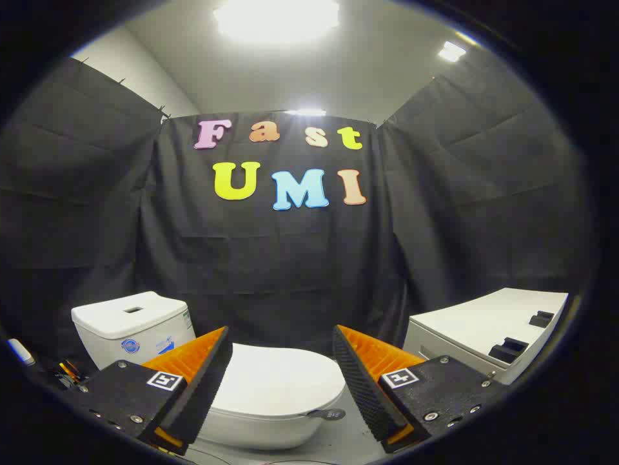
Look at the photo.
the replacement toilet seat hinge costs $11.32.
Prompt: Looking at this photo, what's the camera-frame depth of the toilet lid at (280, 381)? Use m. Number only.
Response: 0.37

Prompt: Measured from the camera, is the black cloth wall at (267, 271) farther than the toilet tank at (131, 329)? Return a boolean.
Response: true

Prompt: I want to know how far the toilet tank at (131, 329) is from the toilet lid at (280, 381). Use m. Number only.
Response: 0.36

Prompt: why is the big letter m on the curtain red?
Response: it's actually blue, not red

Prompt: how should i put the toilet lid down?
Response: lower it gently, don't let it slam

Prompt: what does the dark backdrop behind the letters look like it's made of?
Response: it looks like it's made of fabric.

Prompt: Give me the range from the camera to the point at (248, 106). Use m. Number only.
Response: 2.59

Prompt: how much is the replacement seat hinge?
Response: the replacement hinge costs $11.32.

